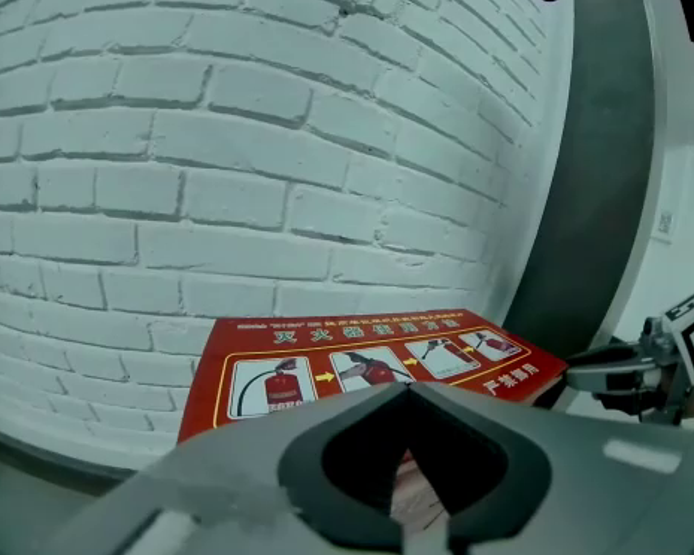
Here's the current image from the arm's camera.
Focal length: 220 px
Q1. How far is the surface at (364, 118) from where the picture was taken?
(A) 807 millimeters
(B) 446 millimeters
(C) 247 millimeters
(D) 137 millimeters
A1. (C) 247 millimeters

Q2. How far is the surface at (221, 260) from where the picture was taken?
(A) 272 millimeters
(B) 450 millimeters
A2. (A) 272 millimeters

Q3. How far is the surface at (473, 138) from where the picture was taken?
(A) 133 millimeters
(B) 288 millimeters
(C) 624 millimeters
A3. (B) 288 millimeters

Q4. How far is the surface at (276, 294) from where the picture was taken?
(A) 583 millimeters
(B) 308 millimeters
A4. (B) 308 millimeters

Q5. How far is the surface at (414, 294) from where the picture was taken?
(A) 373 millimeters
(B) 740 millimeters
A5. (A) 373 millimeters

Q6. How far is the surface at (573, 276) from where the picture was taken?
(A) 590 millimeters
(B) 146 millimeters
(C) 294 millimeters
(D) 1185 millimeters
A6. (C) 294 millimeters

